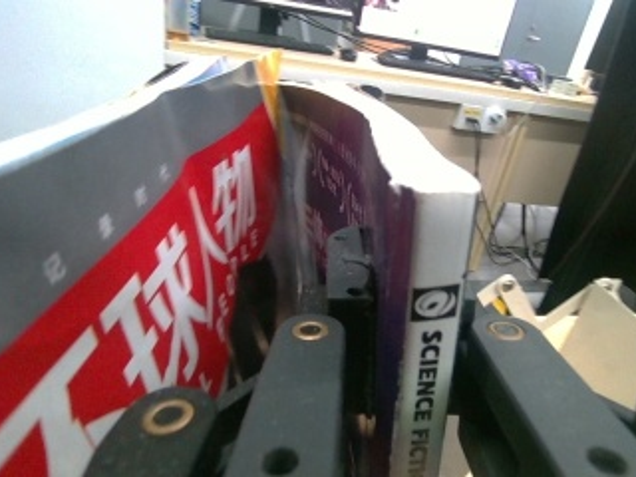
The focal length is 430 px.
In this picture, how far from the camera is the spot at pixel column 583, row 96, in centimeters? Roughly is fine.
159 centimeters
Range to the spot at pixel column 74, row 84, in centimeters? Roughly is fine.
125 centimeters
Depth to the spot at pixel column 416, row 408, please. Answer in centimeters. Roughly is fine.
7 centimeters
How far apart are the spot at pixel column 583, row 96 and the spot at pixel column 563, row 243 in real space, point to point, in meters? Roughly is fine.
0.60 meters
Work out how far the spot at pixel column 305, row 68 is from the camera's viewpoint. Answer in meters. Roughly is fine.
1.33 meters
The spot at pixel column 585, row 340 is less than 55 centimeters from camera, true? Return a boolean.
True
